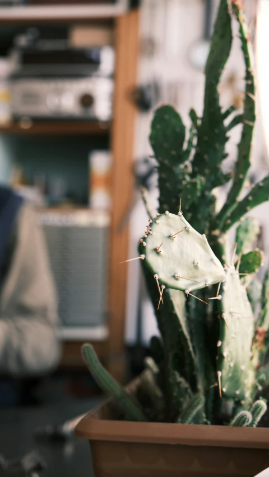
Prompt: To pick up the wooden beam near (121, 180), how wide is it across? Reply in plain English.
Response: Probably around 0.07 meters.

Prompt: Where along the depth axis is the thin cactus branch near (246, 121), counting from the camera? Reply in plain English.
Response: 1.12 meters.

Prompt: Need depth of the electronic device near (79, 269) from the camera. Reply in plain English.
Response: About 2.75 meters.

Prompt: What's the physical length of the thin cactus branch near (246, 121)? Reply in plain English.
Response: Probably 0.32 meters.

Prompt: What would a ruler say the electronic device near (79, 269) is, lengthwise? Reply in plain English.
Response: 0.45 meters, roughly.

